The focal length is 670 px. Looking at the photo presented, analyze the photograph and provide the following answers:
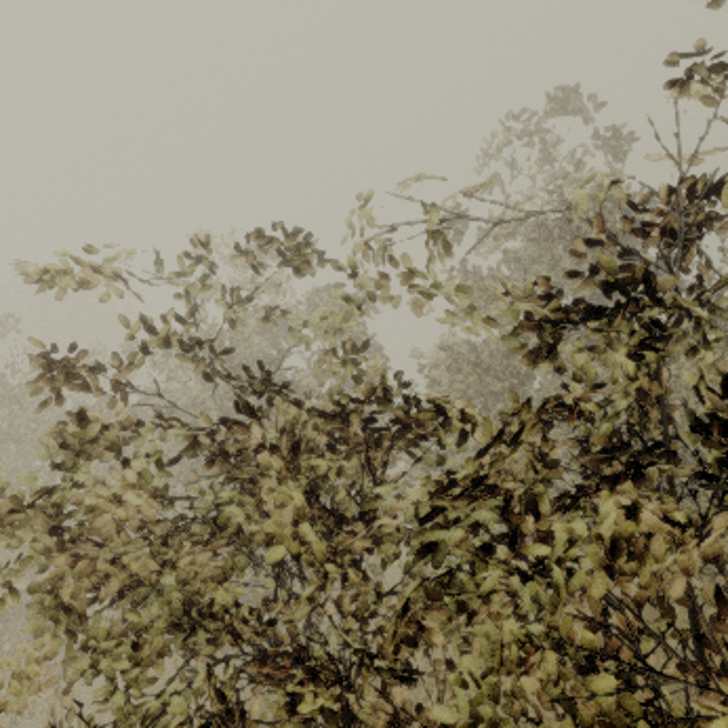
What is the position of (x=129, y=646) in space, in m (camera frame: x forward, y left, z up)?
(2.49, 0.80, -0.98)

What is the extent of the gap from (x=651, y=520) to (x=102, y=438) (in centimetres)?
243

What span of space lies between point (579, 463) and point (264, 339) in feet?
27.3

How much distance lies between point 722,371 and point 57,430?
2.88m

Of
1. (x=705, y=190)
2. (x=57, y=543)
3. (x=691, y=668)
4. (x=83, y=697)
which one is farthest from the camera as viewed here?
(x=83, y=697)

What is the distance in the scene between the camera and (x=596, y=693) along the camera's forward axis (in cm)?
145

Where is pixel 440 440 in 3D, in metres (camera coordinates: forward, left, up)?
(2.72, -0.32, -0.30)

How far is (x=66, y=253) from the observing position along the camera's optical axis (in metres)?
3.34

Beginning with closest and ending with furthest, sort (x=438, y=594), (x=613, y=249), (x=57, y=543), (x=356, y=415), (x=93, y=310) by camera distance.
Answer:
(x=438, y=594), (x=613, y=249), (x=356, y=415), (x=57, y=543), (x=93, y=310)

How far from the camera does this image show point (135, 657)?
2.49 m

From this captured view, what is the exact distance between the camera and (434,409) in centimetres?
270

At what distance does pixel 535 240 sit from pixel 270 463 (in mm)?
7199

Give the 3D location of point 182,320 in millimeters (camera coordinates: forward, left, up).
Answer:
(3290, 846, 213)

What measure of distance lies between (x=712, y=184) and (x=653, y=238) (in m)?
0.26

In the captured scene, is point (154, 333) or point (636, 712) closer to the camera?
point (636, 712)

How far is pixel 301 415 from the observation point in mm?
3449

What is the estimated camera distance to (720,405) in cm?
154

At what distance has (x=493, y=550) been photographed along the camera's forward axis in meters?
2.06

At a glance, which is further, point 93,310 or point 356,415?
point 93,310

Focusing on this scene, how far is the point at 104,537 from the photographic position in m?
2.75

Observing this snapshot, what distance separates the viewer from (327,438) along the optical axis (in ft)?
10.2

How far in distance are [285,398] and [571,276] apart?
1.42 meters

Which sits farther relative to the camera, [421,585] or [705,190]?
[705,190]
